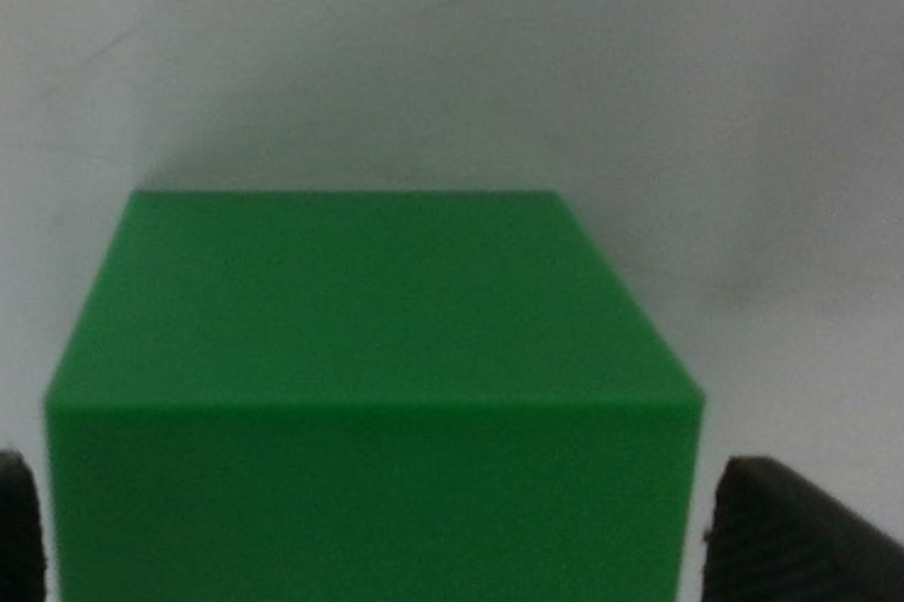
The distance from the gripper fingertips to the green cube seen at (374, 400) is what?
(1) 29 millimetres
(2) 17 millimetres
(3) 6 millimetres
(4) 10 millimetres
(1) 29 millimetres
